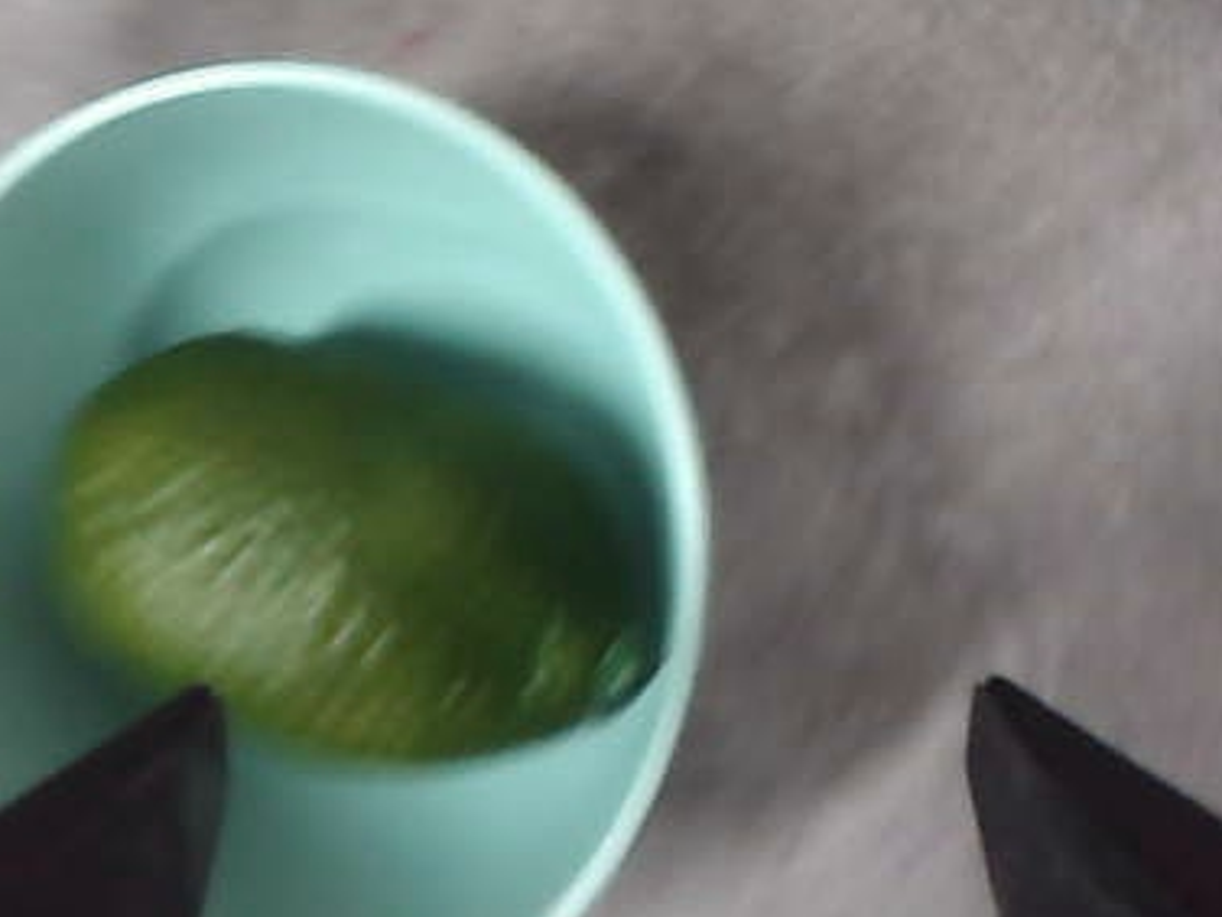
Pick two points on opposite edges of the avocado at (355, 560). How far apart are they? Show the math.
Actual size ≈ 4.9 cm
Endpoints: (275, 740), (430, 393)
Size in pixels = √((430 − 275)² + (740 − 393)²) = 380 px
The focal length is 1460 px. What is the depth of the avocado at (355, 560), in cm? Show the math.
Distance = focal length × actual size ÷ size in pixels = 1460 × 4.9 ÷ 380 = 18.8 cm
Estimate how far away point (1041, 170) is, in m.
0.208
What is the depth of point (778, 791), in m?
0.213
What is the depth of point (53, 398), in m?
0.215
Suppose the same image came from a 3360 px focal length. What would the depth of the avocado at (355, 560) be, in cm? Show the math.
Distance = focal length × actual size ÷ size in pixels = 3360 × 4.9 ÷ 380 = 43.3 cm
